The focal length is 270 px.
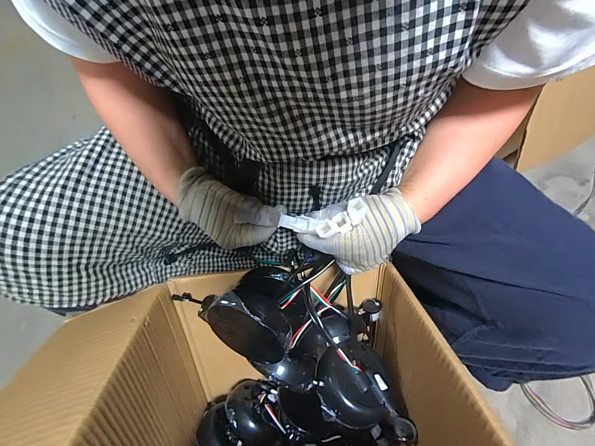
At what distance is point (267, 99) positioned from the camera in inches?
8.56

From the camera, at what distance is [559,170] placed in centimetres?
98.2

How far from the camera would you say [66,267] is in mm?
292

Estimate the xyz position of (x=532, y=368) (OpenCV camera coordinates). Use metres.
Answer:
(0.266, 0.165, 0.302)

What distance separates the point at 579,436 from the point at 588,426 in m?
0.034

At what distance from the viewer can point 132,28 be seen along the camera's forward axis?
7.98 inches

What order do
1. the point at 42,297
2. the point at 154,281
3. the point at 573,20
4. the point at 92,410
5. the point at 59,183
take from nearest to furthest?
the point at 573,20
the point at 92,410
the point at 59,183
the point at 42,297
the point at 154,281

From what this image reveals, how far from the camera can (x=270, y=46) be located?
180mm

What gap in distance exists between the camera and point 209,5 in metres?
0.172

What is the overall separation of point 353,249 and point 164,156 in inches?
9.17

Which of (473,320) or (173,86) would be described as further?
(473,320)

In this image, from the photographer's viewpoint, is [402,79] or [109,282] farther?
[109,282]

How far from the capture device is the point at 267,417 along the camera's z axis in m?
0.474

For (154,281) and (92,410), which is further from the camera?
(154,281)

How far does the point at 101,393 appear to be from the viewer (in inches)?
10.21

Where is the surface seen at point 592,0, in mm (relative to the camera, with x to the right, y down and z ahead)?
(190, -143, 172)

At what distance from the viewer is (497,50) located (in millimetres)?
217

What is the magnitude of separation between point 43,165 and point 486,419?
1.605 feet

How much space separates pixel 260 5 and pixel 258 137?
0.106 meters

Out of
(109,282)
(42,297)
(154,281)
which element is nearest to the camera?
(42,297)

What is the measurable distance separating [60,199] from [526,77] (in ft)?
1.457

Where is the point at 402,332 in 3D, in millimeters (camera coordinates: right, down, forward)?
(150, 157, 384)

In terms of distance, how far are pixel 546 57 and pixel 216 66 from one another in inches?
9.89
